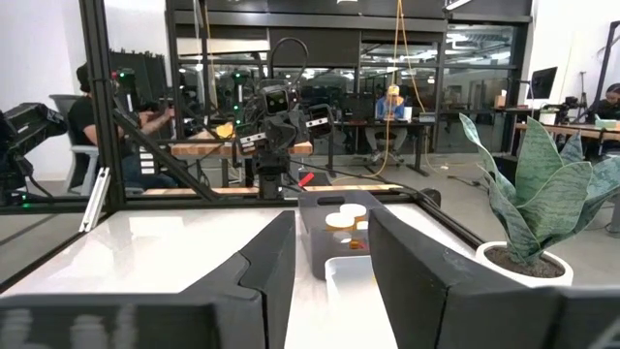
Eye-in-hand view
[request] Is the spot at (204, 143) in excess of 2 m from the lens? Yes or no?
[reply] No
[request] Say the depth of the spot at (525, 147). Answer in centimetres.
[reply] 32.2 cm.
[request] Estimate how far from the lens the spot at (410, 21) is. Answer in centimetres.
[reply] 417.2 cm or so.
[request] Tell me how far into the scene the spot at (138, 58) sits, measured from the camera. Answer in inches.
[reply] That's 133.3 in.
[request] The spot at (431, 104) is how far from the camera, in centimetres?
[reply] I'd estimate 445.2 cm.
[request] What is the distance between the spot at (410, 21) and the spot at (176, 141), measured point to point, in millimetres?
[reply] Roughly 3673 mm.
